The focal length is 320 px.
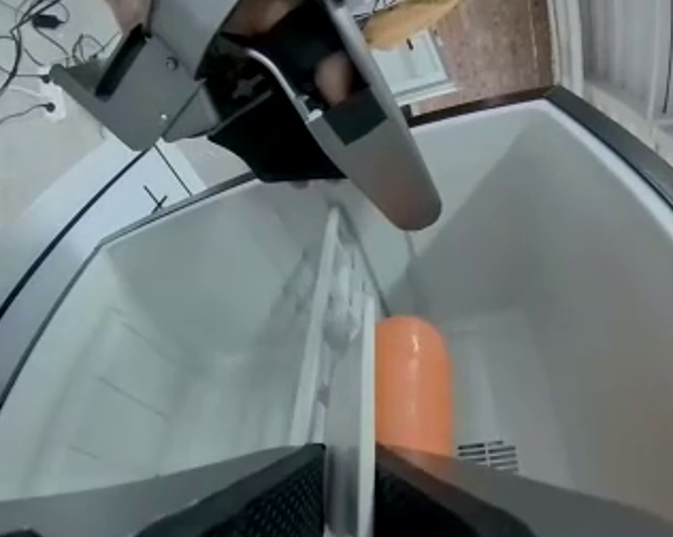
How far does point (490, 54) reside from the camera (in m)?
2.236

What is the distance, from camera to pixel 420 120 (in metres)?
0.207

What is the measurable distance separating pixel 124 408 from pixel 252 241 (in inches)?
8.55

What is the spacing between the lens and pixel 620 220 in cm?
12.2

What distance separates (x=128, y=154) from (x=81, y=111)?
3.597 ft

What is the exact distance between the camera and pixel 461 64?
2338 millimetres

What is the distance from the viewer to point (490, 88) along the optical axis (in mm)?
2431

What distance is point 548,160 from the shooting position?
0.179 m

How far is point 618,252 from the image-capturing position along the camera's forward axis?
0.127 meters

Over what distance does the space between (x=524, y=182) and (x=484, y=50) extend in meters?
2.859

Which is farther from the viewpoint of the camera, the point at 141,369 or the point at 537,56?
the point at 537,56

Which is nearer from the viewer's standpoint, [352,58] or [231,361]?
[352,58]

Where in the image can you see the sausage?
(414, 384)

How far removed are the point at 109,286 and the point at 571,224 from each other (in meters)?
0.402

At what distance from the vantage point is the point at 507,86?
2392 mm

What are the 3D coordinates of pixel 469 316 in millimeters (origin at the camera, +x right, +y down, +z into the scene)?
(129, 46, 296)

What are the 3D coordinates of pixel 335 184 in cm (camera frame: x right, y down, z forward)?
(-0.1, -6.1, 22.8)

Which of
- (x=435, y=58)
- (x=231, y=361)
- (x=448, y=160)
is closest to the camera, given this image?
(x=448, y=160)

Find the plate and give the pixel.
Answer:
(346, 367)
